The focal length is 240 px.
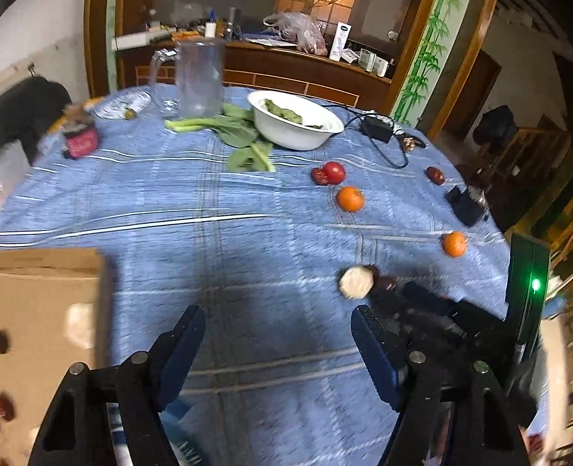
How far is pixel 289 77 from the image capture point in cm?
73.5

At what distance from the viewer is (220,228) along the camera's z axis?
0.222 m

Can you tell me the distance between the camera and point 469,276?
0.264m

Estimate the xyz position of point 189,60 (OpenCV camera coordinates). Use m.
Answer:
(-0.137, -0.252, 0.260)

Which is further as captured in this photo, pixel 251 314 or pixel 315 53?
pixel 315 53

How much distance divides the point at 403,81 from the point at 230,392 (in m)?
1.018

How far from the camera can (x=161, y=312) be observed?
6.40 inches

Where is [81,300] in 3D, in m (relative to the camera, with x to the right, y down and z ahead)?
(-0.175, 0.056, 0.143)

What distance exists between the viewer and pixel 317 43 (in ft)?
2.139

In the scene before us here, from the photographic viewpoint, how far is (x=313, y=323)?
18.7 centimetres

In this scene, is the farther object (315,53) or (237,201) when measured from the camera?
(315,53)

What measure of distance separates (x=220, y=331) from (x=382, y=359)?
132mm

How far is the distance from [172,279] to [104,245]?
8.4cm

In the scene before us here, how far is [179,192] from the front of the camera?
238 mm

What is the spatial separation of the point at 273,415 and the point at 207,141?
13.20 inches

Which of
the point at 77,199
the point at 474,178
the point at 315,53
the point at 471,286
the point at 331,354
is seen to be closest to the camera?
the point at 331,354

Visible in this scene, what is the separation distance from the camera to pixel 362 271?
0.199 meters
